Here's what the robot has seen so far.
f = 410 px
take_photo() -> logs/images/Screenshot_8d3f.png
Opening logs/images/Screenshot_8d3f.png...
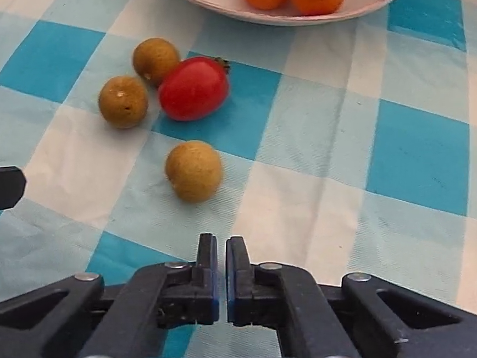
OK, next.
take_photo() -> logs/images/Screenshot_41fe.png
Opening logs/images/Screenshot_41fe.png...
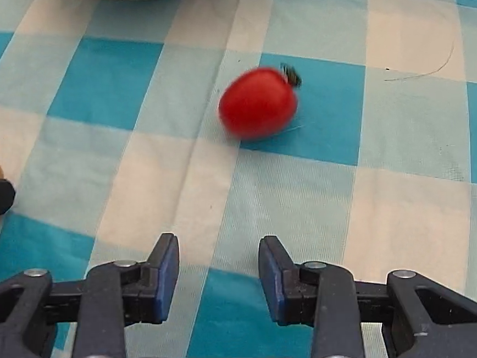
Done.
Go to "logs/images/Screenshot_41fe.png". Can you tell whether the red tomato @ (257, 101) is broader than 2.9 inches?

no

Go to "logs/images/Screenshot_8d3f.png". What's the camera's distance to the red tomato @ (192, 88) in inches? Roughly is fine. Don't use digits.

eight inches

